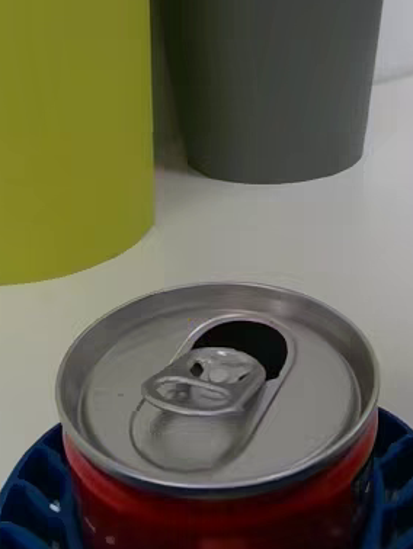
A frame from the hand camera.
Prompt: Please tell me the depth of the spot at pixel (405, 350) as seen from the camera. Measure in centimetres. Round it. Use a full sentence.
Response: The distance between the lens and the spot at pixel (405, 350) is 26 cm.

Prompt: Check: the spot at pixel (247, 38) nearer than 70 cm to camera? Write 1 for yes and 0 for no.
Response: 1

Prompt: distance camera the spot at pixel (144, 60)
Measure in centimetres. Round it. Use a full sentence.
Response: Measured from the camera, the spot at pixel (144, 60) is 34 cm away.

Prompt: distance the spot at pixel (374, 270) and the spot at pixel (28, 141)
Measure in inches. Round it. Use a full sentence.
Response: Between the spot at pixel (374, 270) and the spot at pixel (28, 141), the distance is 8 in.

